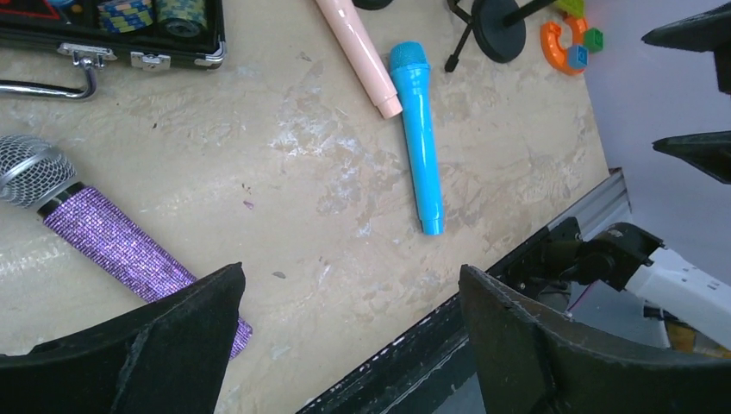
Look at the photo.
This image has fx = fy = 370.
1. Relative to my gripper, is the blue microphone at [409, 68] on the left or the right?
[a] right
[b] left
[a] right
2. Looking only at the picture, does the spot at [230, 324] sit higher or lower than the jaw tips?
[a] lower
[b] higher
[a] lower
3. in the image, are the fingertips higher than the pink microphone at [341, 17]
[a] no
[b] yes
[a] no
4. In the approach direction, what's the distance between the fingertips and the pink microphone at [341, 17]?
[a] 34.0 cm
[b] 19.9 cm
[a] 34.0 cm
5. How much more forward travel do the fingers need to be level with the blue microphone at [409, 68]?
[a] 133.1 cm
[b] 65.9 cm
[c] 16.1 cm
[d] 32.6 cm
[d] 32.6 cm
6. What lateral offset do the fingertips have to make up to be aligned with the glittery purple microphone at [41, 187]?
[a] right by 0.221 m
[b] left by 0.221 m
[b] left by 0.221 m
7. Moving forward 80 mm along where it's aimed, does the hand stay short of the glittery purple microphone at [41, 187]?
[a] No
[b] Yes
[b] Yes
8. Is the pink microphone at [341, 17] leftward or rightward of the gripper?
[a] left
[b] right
[a] left
